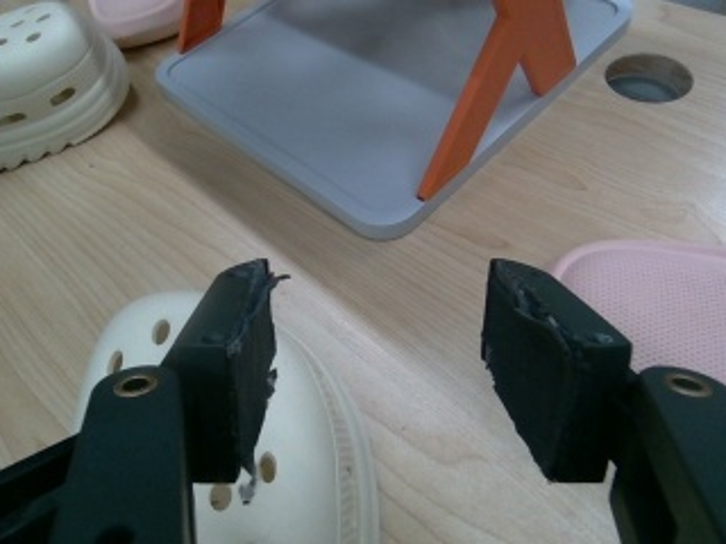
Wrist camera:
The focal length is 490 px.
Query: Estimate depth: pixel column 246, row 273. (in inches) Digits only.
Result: 3.9
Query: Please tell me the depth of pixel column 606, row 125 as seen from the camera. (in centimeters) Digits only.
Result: 29.6
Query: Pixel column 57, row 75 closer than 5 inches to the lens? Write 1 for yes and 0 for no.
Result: 0
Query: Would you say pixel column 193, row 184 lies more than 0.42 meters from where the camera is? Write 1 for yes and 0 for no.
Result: 0
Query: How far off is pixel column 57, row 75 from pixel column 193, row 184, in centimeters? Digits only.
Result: 11.5
